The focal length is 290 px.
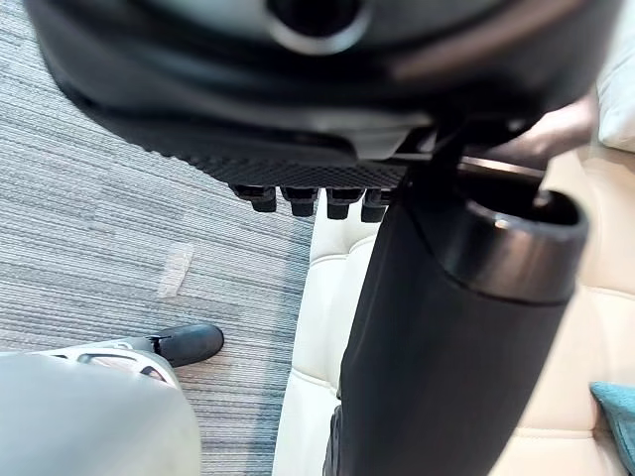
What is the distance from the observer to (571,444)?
31.3 cm

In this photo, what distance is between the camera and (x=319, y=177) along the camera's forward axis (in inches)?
2.72

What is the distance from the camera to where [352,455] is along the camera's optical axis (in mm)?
74

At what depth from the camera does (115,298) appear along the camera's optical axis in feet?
1.672

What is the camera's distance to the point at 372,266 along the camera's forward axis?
0.069 meters

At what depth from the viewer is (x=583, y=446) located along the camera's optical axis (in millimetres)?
322

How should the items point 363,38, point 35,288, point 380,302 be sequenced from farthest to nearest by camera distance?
1. point 35,288
2. point 380,302
3. point 363,38

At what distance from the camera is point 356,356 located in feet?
0.224

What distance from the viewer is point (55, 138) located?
0.506m

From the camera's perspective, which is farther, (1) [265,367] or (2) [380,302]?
(1) [265,367]

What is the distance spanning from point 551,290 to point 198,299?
1.950 feet

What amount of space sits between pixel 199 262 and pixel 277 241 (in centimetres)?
15.9

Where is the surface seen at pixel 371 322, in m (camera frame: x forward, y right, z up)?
(0.063, 0.009, -0.015)

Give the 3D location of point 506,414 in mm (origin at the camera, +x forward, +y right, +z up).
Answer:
(55, 32, -30)

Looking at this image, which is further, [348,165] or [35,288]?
[35,288]

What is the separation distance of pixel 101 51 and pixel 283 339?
616 millimetres

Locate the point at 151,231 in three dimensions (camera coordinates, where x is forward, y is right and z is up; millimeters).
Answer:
(544, -332, 41)

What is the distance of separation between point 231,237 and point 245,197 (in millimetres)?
525

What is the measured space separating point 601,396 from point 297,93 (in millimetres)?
478

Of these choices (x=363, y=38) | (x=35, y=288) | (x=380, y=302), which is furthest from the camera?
(x=35, y=288)

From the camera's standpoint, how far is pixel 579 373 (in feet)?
1.103

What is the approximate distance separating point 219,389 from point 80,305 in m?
0.276

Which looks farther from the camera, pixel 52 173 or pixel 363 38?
pixel 52 173
